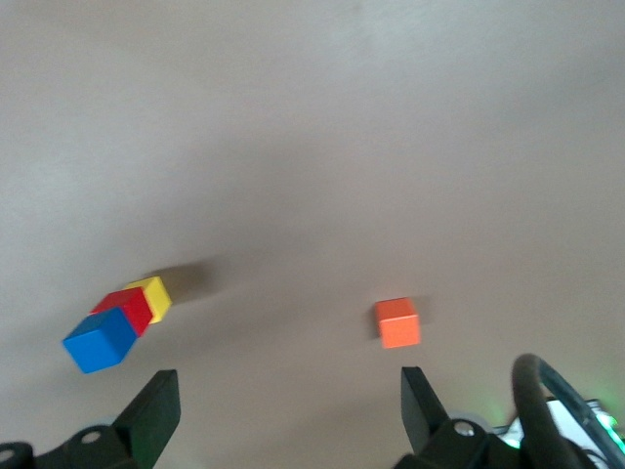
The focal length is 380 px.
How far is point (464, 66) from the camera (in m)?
0.455
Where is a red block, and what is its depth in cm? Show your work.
Location: (131, 300)
Edges: (106, 296), (152, 318)
Size in the image = √((152 - 106)² + (318 - 296)²) = 51 px
Actual size ≈ 6.3 cm
Distance from the camera = focal length × actual size / size in the image = 380 × 6.3 / 51 = 46.9 cm
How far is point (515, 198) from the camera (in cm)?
51.5
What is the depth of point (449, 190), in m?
0.510
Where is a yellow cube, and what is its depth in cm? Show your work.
Location: (159, 302)
Edges: (140, 281), (165, 313)
Size in the image = √((165 - 140)² + (313 - 281)²) = 41 px
Actual size ≈ 5.8 cm
Distance from the camera = focal length × actual size / size in the image = 380 × 5.8 / 41 = 53.8 cm
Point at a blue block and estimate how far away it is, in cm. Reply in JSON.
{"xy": [101, 341], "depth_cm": 41.1}
